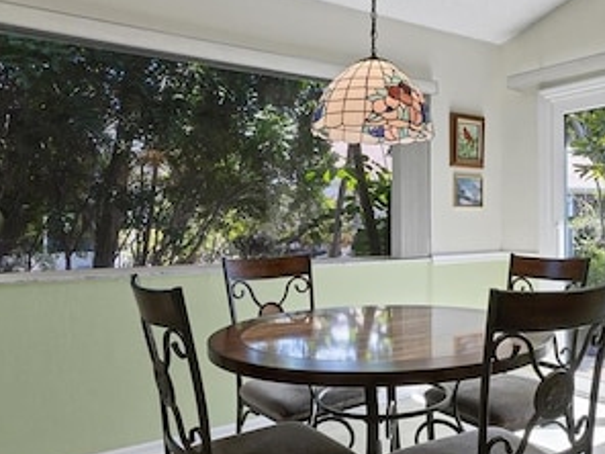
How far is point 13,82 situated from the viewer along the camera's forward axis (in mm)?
3102

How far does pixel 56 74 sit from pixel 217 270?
3.89 feet

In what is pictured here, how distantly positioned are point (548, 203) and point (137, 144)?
8.44ft

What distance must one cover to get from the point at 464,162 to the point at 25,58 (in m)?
2.57

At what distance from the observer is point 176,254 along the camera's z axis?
3.45 metres

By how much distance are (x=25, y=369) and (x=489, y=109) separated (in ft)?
10.3

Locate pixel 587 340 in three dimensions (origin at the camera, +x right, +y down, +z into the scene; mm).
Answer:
(795, 318, 1617)

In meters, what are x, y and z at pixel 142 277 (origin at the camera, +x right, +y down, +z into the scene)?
(-0.75, 0.25, 3.25)

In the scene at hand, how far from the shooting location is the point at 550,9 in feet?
12.6

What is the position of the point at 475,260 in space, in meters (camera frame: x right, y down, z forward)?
(1.20, 0.23, 4.14)

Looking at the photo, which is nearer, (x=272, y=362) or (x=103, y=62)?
(x=272, y=362)

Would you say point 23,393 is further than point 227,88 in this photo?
No

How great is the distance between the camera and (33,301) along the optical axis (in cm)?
301

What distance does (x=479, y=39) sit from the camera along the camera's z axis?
13.7ft

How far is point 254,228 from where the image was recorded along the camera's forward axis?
3627mm

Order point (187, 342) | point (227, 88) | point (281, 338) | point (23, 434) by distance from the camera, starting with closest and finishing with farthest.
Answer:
point (187, 342) → point (281, 338) → point (23, 434) → point (227, 88)

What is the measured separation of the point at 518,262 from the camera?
279 cm

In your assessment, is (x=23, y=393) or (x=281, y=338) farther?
(x=23, y=393)

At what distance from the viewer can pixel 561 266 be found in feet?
8.46

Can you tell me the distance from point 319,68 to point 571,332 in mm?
2412

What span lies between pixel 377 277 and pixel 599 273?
1424 mm

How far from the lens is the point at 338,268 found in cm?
363

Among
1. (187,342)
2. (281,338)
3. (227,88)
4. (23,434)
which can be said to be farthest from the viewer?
(227,88)
